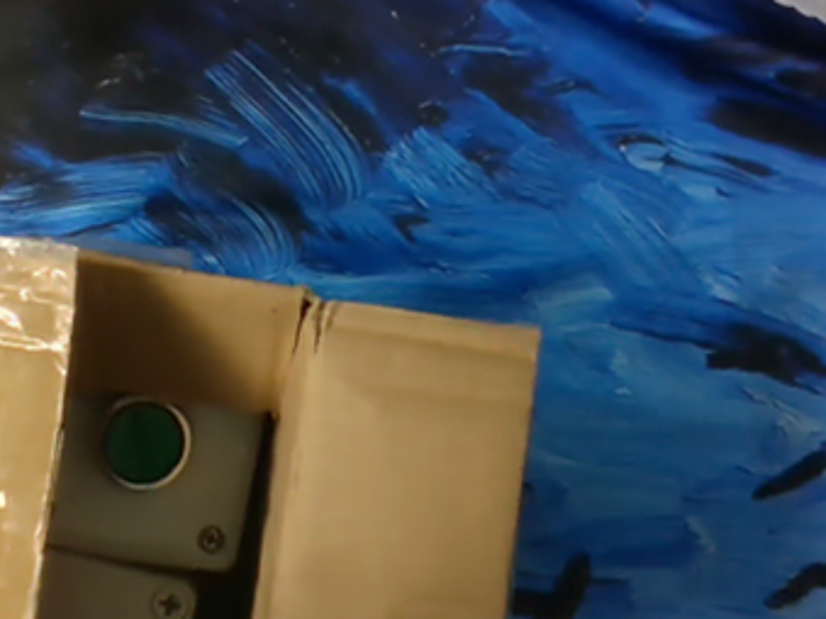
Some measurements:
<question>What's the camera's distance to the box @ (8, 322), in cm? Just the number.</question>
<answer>26.3</answer>
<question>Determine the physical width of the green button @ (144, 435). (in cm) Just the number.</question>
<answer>2.5</answer>
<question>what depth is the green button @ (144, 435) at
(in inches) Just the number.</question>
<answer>12.7</answer>
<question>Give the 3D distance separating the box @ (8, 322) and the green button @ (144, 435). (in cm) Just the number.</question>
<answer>7.2</answer>
